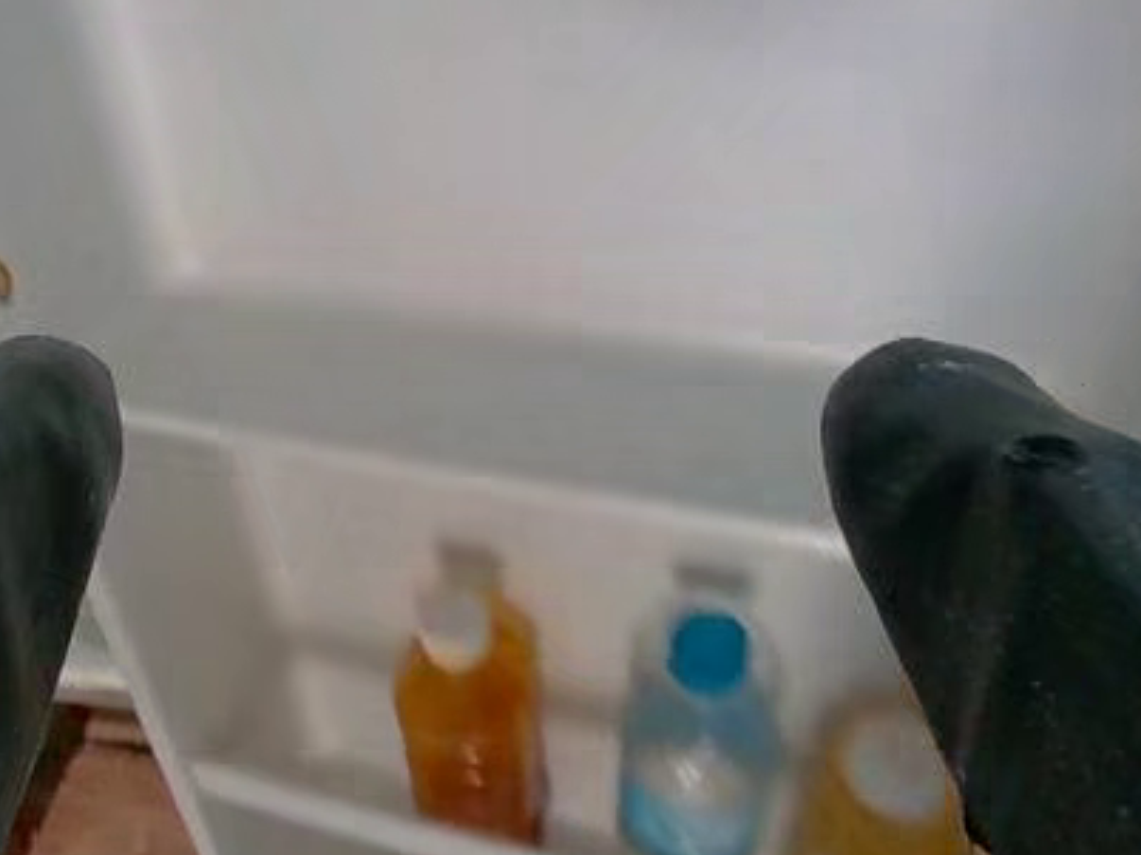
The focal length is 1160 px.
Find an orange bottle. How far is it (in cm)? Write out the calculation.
Position in the image: (472, 725)
Endpoints: (398, 714), (537, 714)
Span in the image = 537 - 398 = 139 px
Actual span ≈ 6.0 cm
Distance = focal length × actual span / span in the image = 1160 × 6.0 / 139 = 50.1 cm
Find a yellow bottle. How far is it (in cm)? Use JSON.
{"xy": [884, 830], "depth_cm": 42.5}
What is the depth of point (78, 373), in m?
0.095
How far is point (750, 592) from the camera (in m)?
0.445
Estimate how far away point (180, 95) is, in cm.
36.0
